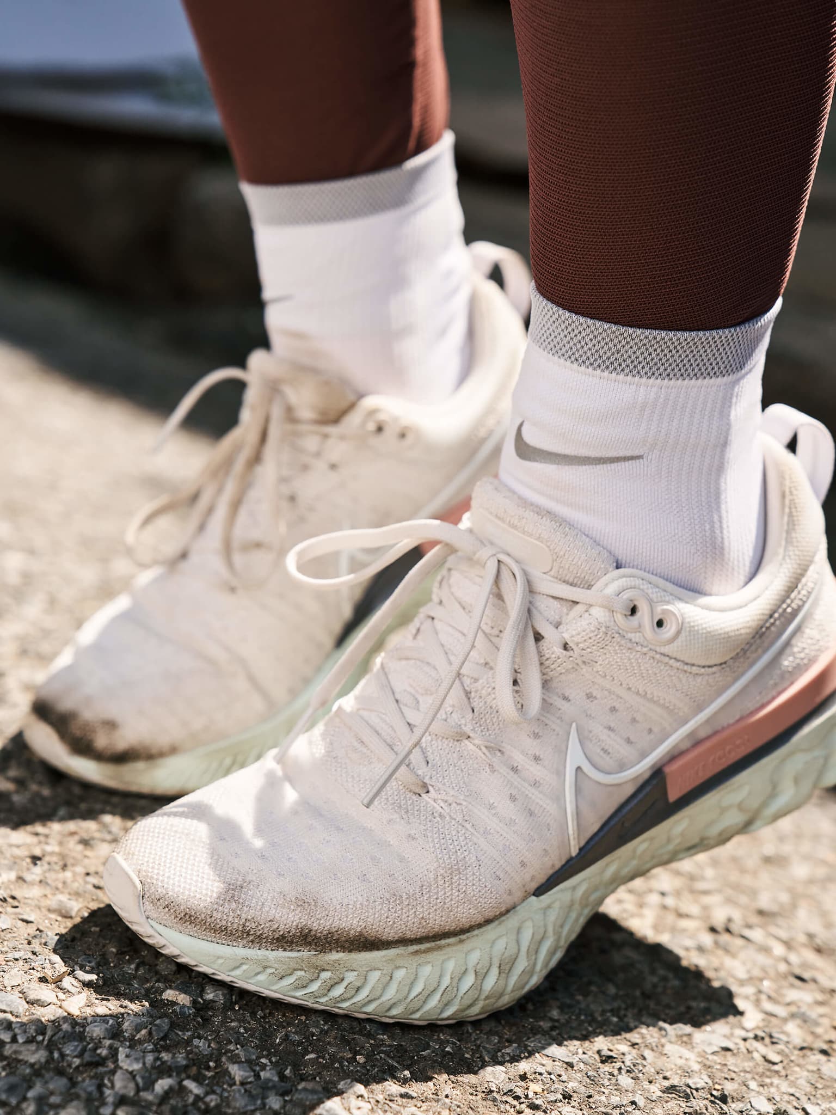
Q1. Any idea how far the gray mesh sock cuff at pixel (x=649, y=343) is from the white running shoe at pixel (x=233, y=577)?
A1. It's about 21 centimeters.

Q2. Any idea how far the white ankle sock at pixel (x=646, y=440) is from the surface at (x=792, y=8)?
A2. It's about 14 centimeters.

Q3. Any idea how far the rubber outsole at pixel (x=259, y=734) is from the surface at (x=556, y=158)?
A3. It's about 25 centimeters.

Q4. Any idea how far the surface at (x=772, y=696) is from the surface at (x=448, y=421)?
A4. It's about 17 centimeters.

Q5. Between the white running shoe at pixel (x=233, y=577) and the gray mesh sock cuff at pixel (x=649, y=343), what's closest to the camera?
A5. The gray mesh sock cuff.

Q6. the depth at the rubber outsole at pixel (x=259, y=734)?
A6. I'd estimate 65 centimeters.

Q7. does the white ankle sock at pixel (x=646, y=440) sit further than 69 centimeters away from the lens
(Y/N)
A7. N

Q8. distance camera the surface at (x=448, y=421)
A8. That's 67 centimeters.

